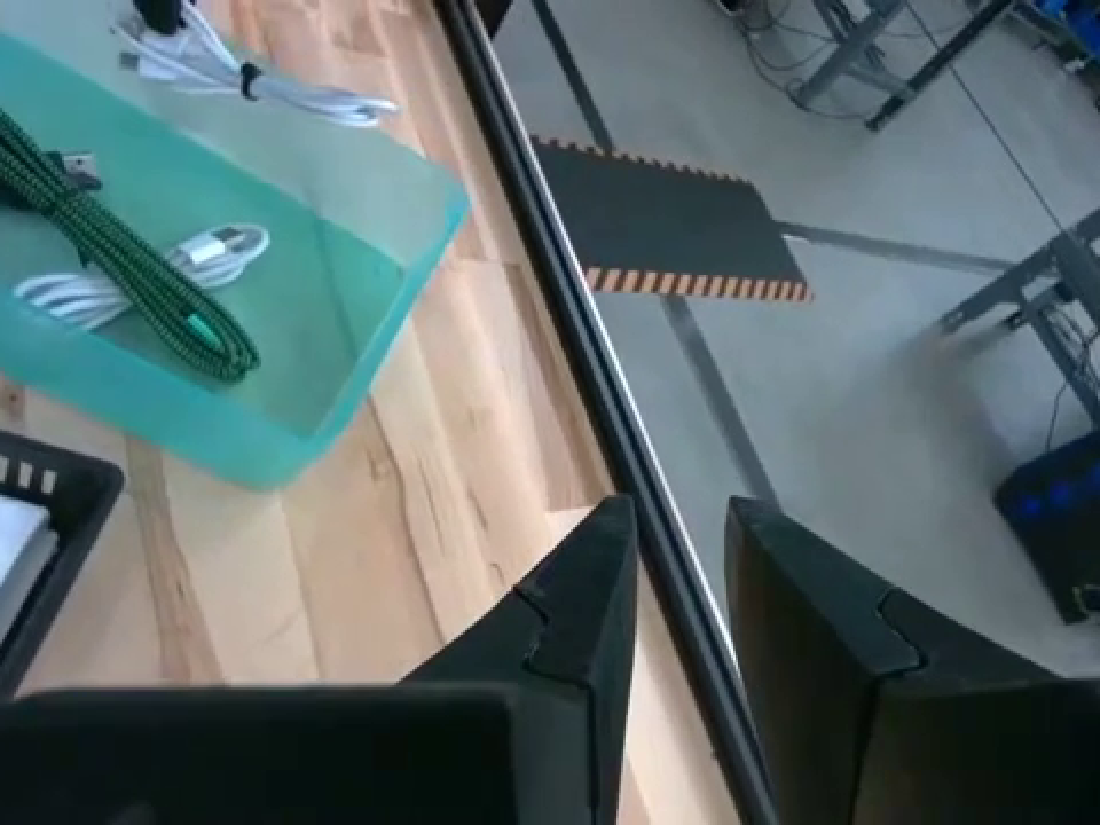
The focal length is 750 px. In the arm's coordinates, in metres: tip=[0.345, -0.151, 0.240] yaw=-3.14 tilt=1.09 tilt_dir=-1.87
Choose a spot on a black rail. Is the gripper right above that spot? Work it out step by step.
Black rail: pixel (580, 344)
Where the gripper would land: (317, 803)
Gap right in the image ≈ 0.094 m
Gap up in the image ≈ 0.268 m
Image right, in the arm's axes = (cos(yaw), sin(yaw)) = (cos(-3.14), sin(-3.14)) = (-1.000, -0.002)
Image up, in the arm's axes = (-sin(yaw), cos(yaw)) = (0.002, -1.000)
Move = gap right × image right + gap up × image up = 0.094 × (-1.000, -0.002) + 0.268 × (0.002, -1.000) = (-0.093, -0.268) m
Target = tip + move = (0.345, -0.151) + (-0.093, -0.268) = (0.252, -0.419) m
Distance to move = √((-0.093)² + (-0.268)²) = 0.284 m
Lined up (within 0.02 m)? 0.284 ≥ 0.02, so no
